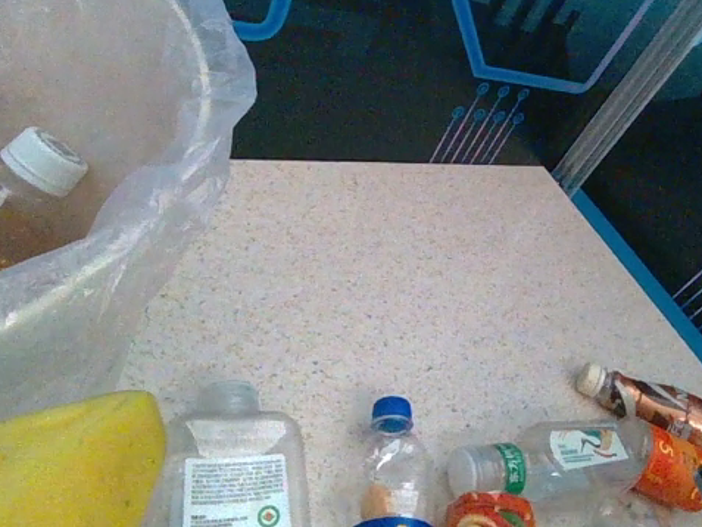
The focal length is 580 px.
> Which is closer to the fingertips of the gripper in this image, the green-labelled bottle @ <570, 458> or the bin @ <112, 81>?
the bin
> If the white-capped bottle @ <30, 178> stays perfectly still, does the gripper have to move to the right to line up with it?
no
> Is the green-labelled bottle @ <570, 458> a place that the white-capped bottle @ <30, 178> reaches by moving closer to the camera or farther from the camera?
farther
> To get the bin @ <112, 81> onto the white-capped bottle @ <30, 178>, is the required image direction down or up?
down
